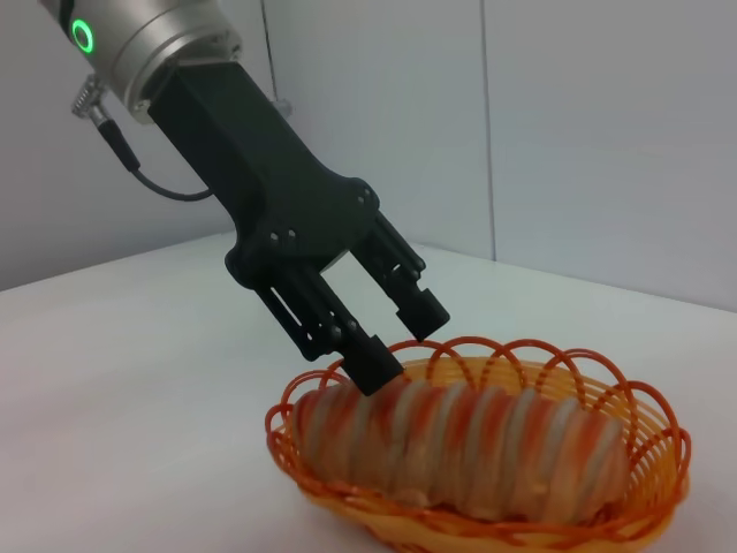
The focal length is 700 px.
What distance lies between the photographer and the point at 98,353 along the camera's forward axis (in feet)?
1.868

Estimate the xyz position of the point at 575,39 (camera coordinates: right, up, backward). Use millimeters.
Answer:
(154, 185, -545)

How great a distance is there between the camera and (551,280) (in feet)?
2.012

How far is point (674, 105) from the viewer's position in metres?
0.494

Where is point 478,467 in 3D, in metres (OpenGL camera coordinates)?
(0.040, -0.073, -0.271)

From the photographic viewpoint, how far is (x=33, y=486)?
0.387 meters

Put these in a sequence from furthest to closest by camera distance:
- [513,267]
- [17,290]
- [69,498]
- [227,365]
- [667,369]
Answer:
1. [17,290]
2. [513,267]
3. [227,365]
4. [667,369]
5. [69,498]

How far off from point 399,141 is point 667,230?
1.072ft

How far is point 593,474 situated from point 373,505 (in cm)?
8.6

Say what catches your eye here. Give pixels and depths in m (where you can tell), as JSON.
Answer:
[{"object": "grey wall", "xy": [576, 138], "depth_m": 0.570}, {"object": "basket", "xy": [651, 406]}, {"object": "bread", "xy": [484, 442], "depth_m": 0.272}]

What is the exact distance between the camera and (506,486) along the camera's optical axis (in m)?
0.268

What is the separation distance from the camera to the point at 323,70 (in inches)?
33.51

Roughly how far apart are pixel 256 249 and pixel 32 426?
0.284 meters

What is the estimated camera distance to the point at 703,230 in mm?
504

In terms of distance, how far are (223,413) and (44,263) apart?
0.504 meters

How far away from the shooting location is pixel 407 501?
10.94 inches

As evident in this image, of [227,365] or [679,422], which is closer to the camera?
[679,422]
